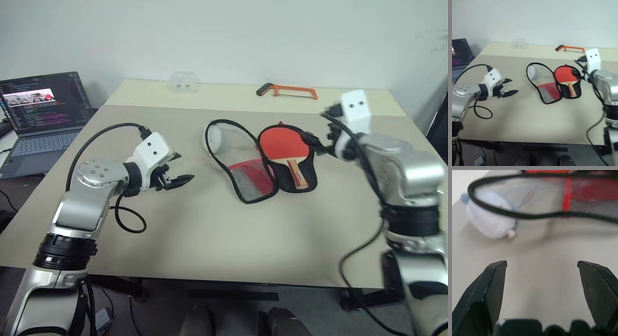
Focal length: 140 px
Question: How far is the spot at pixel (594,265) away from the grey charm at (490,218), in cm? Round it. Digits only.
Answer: 14

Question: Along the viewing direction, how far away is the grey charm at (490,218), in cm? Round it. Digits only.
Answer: 18

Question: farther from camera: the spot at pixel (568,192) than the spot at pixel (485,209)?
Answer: yep

